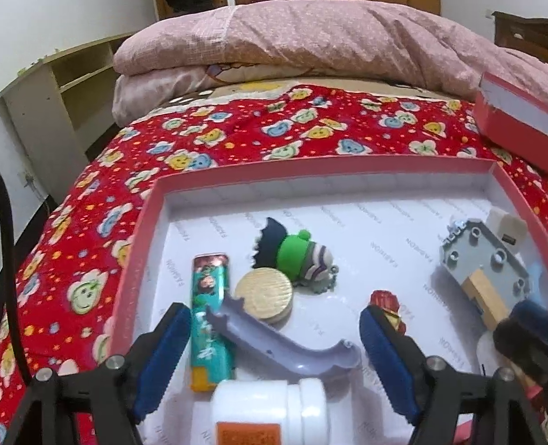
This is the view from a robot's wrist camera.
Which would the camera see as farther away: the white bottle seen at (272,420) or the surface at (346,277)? surface at (346,277)
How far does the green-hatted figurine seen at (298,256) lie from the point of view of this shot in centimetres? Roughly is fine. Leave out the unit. 14
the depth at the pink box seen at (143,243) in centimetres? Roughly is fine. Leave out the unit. 15
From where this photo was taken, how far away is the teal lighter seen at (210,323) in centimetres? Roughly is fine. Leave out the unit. 12
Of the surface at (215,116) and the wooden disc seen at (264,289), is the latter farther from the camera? Nope
